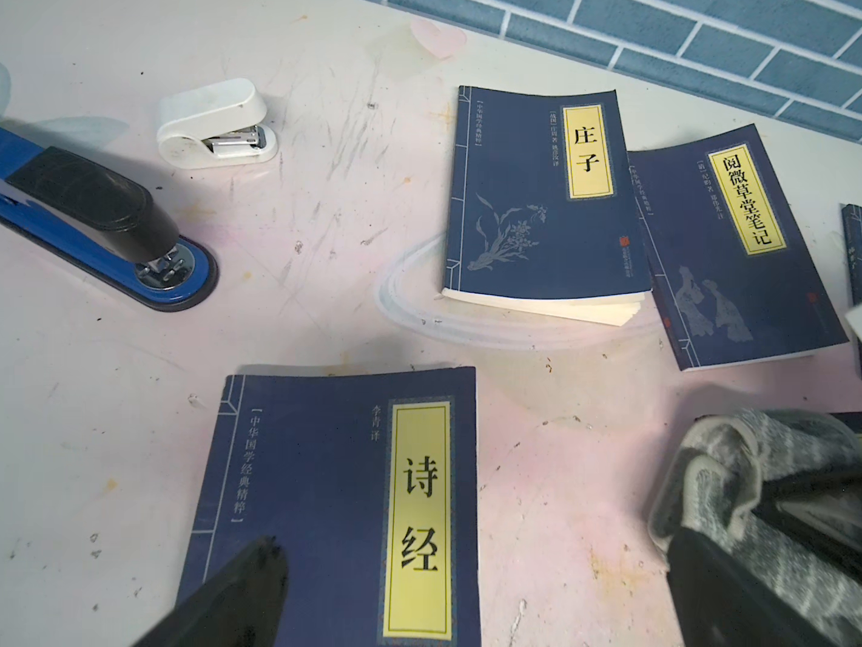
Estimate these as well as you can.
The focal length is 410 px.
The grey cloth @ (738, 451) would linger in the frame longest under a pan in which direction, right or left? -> right
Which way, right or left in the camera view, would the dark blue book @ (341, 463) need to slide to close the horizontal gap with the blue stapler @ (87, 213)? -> left
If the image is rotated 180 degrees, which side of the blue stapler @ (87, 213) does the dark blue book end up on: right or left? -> left
